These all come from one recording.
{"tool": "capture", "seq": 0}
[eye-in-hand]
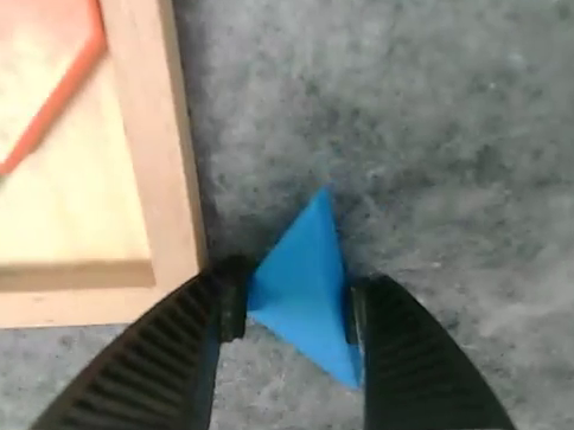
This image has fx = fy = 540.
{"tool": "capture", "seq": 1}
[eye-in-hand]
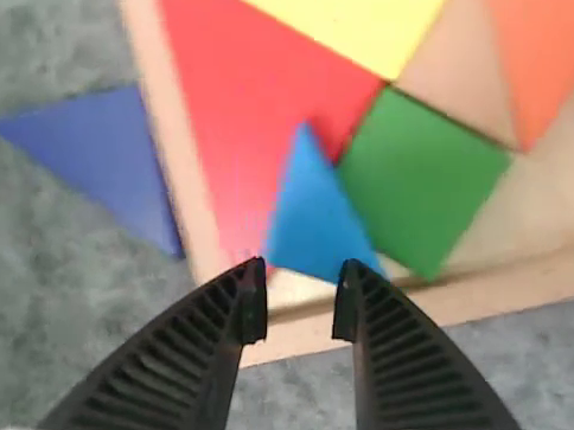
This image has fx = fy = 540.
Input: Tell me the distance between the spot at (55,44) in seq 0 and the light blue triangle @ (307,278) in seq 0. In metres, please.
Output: 0.066
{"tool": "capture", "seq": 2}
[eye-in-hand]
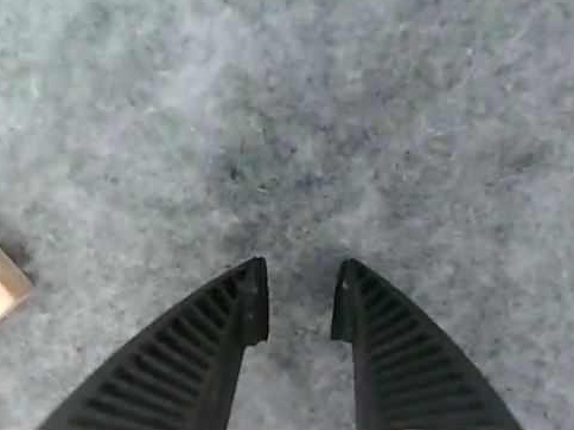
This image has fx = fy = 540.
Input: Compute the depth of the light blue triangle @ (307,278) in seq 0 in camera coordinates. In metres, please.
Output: 0.114
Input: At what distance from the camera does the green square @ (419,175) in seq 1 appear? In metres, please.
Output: 0.135
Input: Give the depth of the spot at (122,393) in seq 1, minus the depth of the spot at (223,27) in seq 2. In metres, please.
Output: -0.034
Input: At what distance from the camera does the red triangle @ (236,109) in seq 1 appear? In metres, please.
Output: 0.141
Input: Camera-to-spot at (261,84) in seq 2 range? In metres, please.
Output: 0.123
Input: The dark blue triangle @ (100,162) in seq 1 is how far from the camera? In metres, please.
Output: 0.150
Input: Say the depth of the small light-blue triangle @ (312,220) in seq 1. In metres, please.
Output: 0.130
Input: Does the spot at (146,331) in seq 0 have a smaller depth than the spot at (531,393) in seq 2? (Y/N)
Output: Y.
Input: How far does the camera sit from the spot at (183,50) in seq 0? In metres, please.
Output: 0.101
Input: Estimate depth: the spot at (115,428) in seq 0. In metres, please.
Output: 0.081
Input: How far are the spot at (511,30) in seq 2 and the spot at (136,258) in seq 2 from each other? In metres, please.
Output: 0.102
